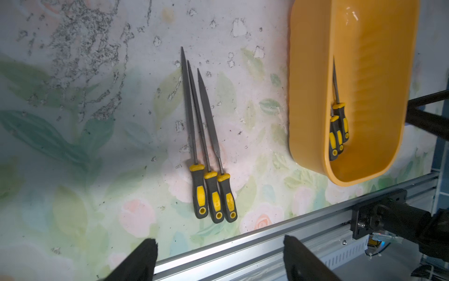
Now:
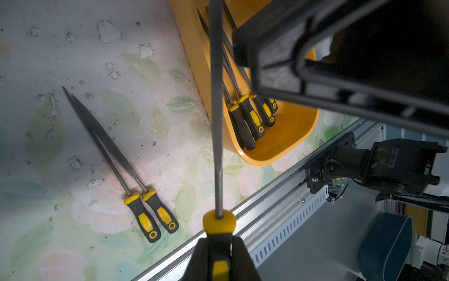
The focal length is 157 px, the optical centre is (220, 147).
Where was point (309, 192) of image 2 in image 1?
[351, 235]
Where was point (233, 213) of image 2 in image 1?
[280, 227]
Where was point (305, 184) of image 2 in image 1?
[348, 226]
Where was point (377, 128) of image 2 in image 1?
[429, 195]
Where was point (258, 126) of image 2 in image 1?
[333, 148]
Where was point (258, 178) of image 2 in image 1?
[310, 201]
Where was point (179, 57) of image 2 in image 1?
[281, 65]
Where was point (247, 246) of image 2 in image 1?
[281, 268]
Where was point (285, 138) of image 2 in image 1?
[355, 169]
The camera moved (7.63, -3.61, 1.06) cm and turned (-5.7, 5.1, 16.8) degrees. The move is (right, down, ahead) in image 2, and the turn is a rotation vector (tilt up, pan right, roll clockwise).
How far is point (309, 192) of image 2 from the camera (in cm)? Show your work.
Match in image 1: (351, 235)
Lens distortion: small, but non-square pixels can throw off triangulation
Estimated depth ≈ 35.2 cm
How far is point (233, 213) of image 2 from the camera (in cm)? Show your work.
Match in image 1: (280, 227)
Lens distortion: small, but non-square pixels can throw off triangulation
Estimated depth ≈ 25.7 cm
